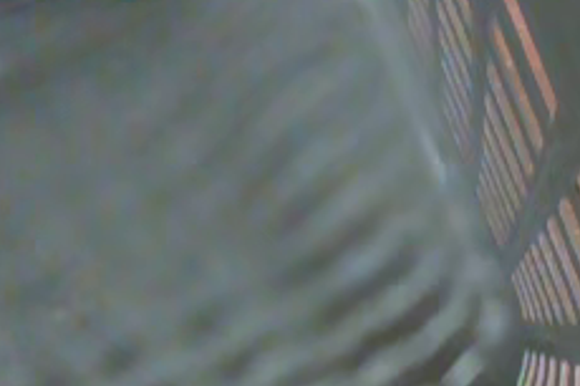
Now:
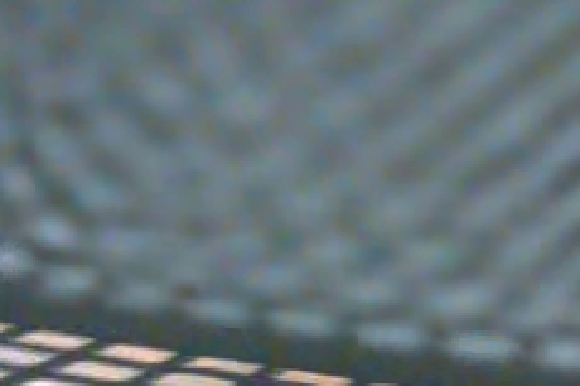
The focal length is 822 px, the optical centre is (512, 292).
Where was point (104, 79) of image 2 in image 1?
out of view
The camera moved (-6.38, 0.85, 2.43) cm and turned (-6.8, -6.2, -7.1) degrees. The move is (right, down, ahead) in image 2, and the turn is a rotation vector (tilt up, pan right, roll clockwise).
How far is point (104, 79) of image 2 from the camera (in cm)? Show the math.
In image 1: out of view, so can't triangulate
Depth ≈ 33.6 cm
